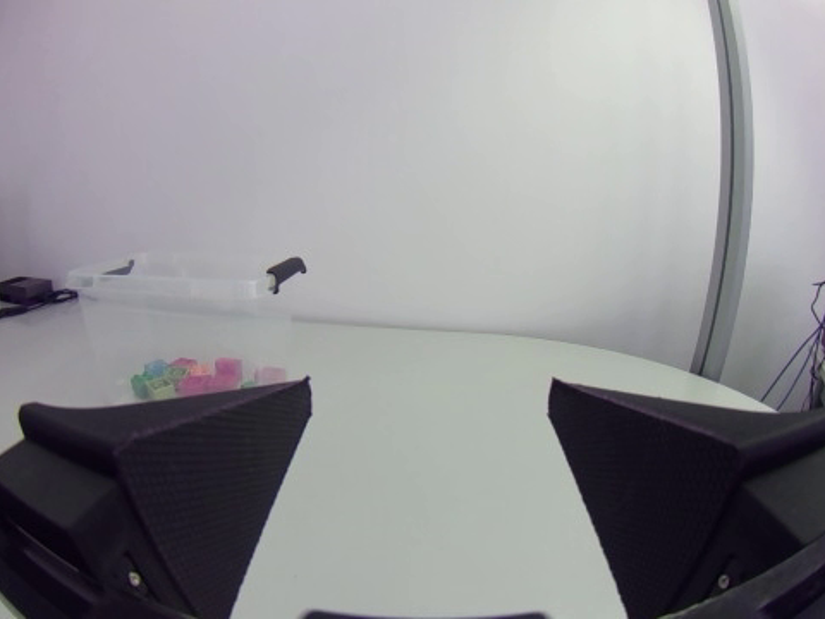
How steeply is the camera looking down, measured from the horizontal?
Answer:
15°.
